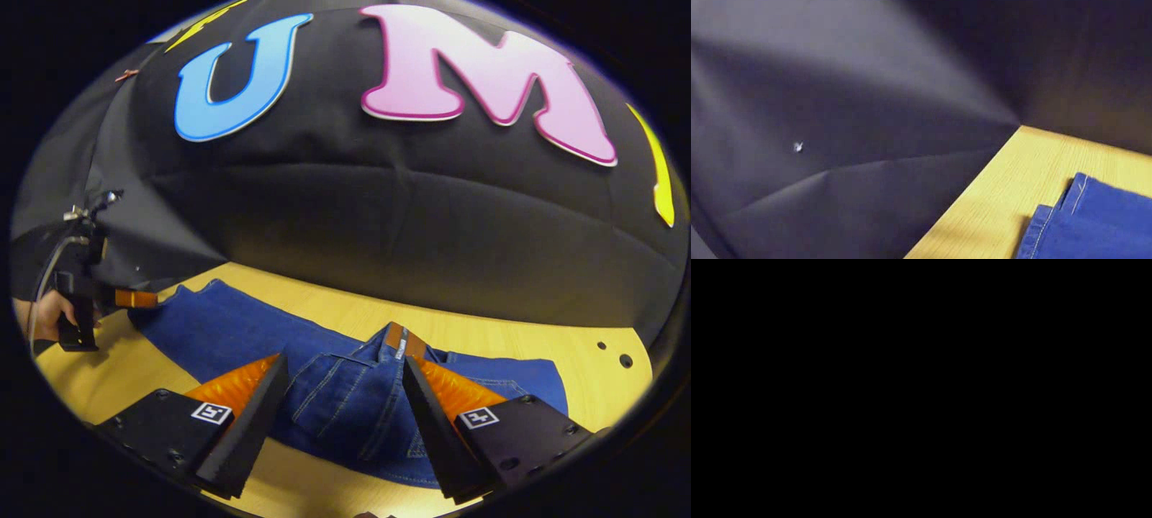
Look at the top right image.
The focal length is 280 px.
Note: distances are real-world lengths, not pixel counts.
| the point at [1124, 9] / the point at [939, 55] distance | 22 centimetres |
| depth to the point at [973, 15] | 29 centimetres |
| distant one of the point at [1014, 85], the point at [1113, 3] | the point at [1014, 85] |
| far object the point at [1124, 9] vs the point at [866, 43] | the point at [866, 43] |
